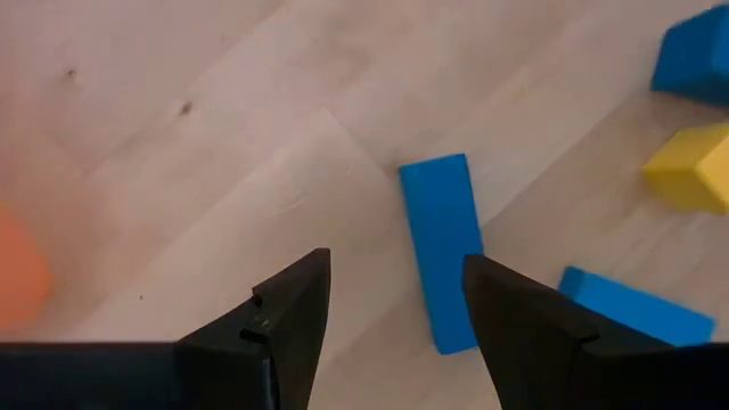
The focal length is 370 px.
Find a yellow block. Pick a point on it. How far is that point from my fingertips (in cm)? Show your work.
Where the fingertips would meet: pixel (401, 273), depth ≈ 11.0 cm
Yellow block: pixel (687, 169), depth ≈ 16.0 cm
Forward = object depth − fingertip depth = 16.0 − 11.0 = 5.0 cm
Right of the fingertips ≈ 13.0 cm
Down from the fingertips ≈ -3.6 cm
Straight-line distance = √(forward² + right² + down²) = √(5.0² + 13.0² + (-3.6)²) = 14.4 cm
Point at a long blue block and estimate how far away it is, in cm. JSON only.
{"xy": [691, 67], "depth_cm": 16.1}
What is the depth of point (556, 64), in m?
0.174
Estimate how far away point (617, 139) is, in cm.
17.9
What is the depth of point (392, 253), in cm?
17.5
